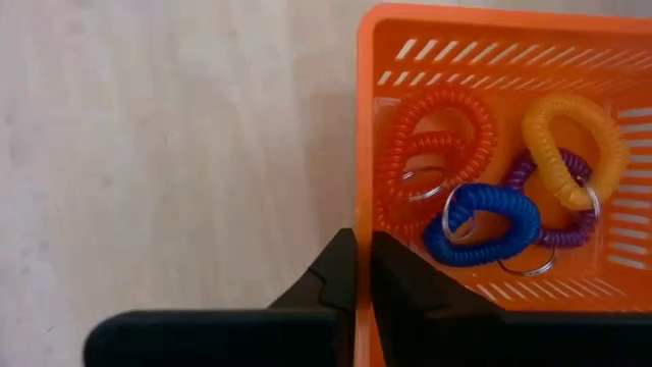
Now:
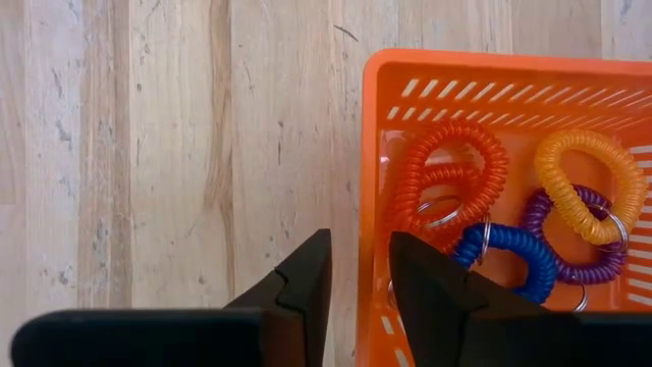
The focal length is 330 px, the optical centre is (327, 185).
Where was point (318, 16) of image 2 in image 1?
out of view
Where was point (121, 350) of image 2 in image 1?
on the gripper
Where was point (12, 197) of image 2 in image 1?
out of view
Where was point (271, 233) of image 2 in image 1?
[36, 251]
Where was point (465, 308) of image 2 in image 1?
on the gripper
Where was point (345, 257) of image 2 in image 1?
[126, 263]
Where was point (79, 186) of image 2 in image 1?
out of view
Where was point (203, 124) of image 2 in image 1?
out of view
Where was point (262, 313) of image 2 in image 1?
on the gripper
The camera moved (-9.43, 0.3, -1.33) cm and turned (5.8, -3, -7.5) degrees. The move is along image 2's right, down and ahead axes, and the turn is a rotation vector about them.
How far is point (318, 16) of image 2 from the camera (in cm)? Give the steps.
Match in image 1: out of view, so can't triangulate
Estimated depth ≈ 16.0 cm
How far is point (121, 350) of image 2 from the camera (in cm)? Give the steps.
Match in image 1: it moves with the camera, so can't triangulate
Estimated depth ≈ 3.4 cm
